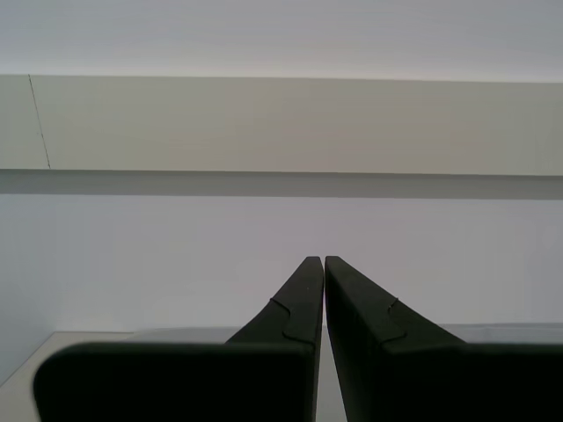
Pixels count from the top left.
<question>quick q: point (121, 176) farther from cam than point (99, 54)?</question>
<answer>Yes</answer>
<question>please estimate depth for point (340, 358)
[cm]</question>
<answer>8.2 centimeters</answer>
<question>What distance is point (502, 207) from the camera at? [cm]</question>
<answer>52.9 centimeters</answer>
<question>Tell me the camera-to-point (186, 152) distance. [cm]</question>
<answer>41.8 centimeters</answer>
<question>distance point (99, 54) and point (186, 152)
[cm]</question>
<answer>15.8 centimeters</answer>
